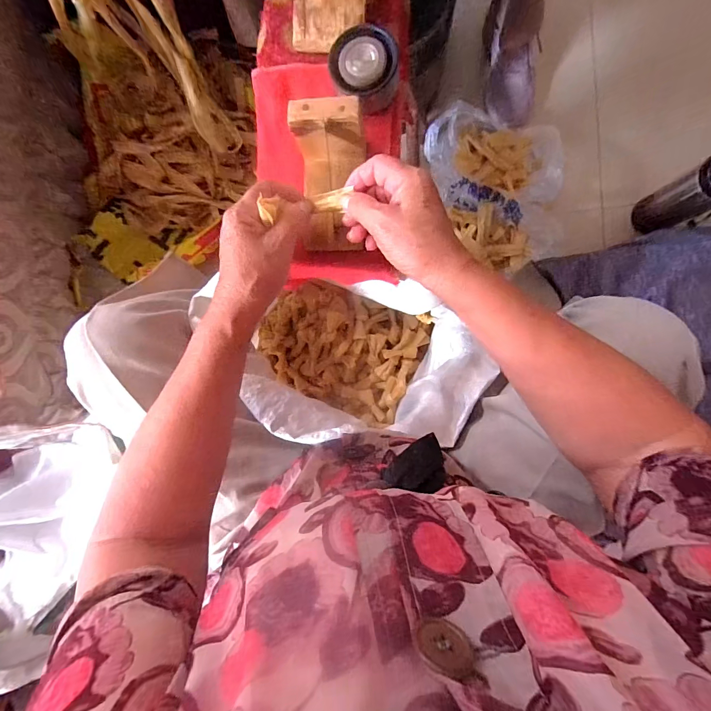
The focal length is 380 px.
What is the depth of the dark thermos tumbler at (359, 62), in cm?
35.2
